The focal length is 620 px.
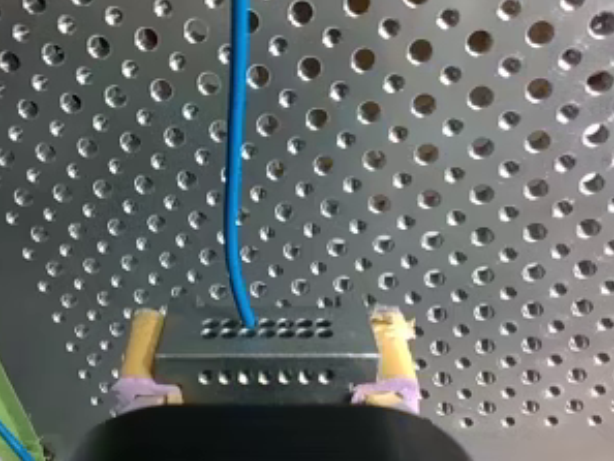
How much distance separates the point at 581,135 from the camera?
241 mm

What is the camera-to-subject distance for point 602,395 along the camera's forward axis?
305 millimetres

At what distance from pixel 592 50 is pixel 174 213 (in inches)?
6.85

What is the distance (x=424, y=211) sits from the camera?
0.263m

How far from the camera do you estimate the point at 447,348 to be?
0.987ft

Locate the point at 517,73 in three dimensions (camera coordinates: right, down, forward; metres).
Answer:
(0.075, -0.056, 0.231)

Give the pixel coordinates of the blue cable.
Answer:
(234, 185)

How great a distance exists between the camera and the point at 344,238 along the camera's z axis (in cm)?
27.4

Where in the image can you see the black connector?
(265,362)

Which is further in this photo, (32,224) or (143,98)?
(32,224)

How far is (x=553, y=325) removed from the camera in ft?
0.951

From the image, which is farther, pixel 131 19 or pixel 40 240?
pixel 40 240

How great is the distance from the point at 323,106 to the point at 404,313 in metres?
0.107

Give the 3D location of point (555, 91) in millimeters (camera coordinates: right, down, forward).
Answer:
(89, -50, 233)

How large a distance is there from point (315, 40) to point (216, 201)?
83 mm

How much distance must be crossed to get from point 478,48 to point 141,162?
0.141 metres

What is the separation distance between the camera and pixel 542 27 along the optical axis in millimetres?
223

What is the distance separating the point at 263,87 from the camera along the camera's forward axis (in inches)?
9.52

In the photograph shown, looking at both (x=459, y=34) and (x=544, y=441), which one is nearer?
(x=459, y=34)
